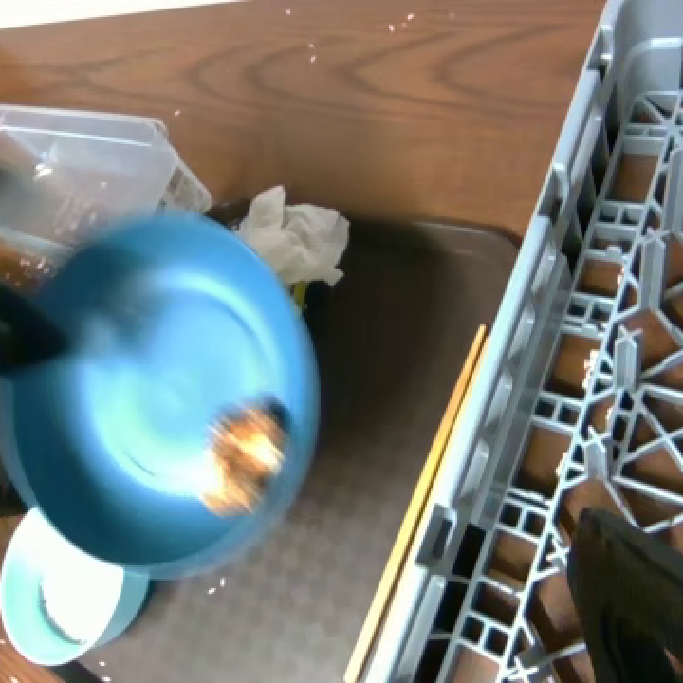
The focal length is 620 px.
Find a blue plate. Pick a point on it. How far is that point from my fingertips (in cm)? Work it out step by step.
Where the fingertips would meet: pixel (283, 564), depth ≈ 9.5 cm
Blue plate: pixel (169, 304), depth ≈ 39.2 cm
Ahead = object depth - fingertip depth = 39.2 - 9.5 = 29.7 cm
Right of the fingertips ≈ -7.3 cm
Down from the fingertips ≈ -5.6 cm
Total distance = √(ahead² + right² + down²) = √(29.7² + (-7.3)² + (-5.6)²) = 31.1 cm
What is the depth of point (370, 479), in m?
0.409
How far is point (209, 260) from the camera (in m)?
0.373
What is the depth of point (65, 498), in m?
0.364
